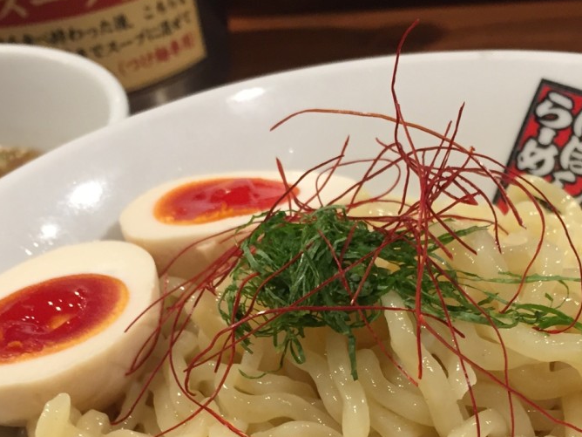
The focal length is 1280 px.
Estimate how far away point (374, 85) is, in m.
0.31
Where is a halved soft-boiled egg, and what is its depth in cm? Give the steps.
Position in the image: (219, 211)
Edge pixels: (125, 238), (355, 180)
Apparent span = sqrt((355 - 125)**2 + (238 - 180)**2) = 237 px
Actual span ~ 5.4 cm
Depth = focal length * actual span / apparent span = 1280 * 5.4 / 237 = 29.2 cm
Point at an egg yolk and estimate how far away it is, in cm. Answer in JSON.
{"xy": [44, 318], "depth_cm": 26.0}
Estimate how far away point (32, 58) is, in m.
0.35
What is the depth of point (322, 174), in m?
0.30
